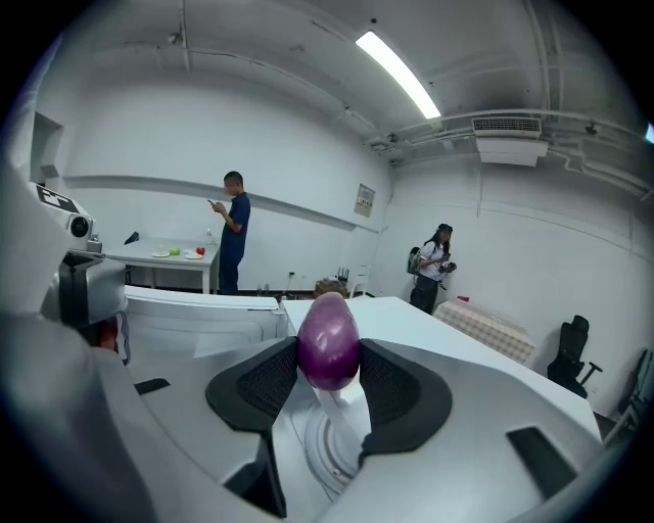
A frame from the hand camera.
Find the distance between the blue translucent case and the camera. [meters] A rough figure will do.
I can't answer that: there isn't a blue translucent case in the photo.
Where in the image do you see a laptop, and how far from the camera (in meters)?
This image doesn't seem to have a laptop in it.
